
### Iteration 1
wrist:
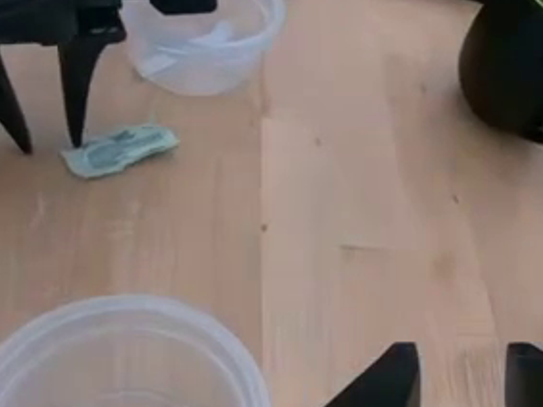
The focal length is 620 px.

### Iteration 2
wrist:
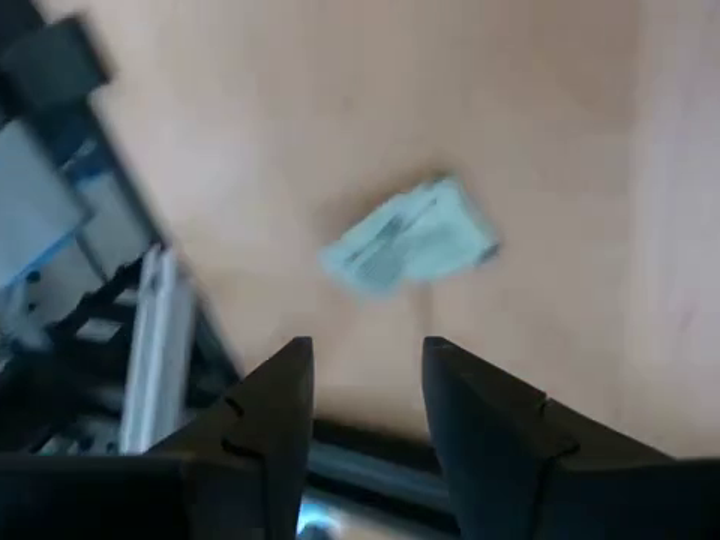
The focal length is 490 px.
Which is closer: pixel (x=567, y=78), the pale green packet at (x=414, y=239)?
pixel (x=567, y=78)
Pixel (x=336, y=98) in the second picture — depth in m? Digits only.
0.152
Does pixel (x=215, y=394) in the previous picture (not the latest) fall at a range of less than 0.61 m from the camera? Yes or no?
Yes
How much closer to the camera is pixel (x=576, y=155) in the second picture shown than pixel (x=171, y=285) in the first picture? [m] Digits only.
0.201
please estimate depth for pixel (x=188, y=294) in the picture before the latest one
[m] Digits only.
0.332
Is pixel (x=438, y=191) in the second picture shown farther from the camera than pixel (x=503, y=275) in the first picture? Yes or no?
No
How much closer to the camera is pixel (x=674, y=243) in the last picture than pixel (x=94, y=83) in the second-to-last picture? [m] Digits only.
0.276
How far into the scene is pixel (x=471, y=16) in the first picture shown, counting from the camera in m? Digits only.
0.568
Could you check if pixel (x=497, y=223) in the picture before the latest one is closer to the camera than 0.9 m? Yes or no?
Yes
